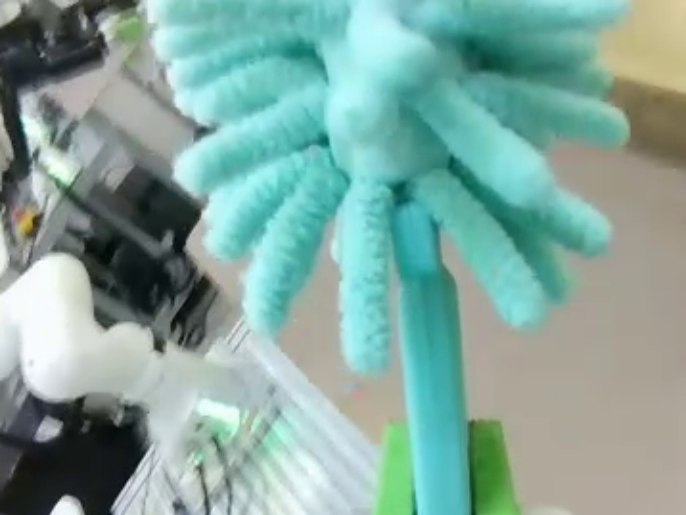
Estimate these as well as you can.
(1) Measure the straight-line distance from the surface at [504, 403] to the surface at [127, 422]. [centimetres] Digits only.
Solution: 227.0
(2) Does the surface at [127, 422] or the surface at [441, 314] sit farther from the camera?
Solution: surface at [127, 422]
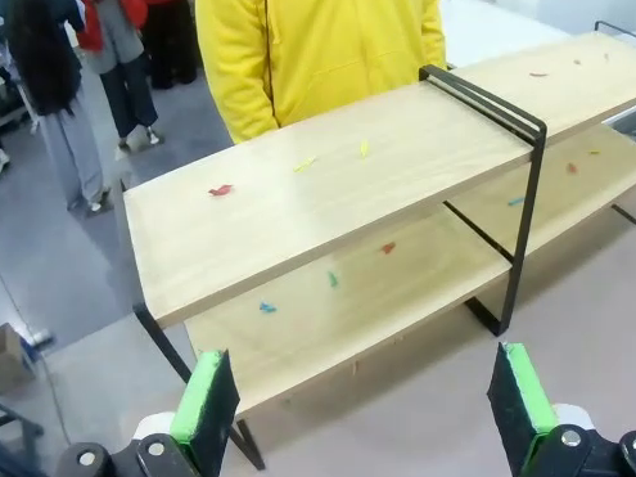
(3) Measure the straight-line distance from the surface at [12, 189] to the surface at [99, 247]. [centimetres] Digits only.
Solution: 138.9
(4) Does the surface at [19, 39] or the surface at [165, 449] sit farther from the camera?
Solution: surface at [19, 39]
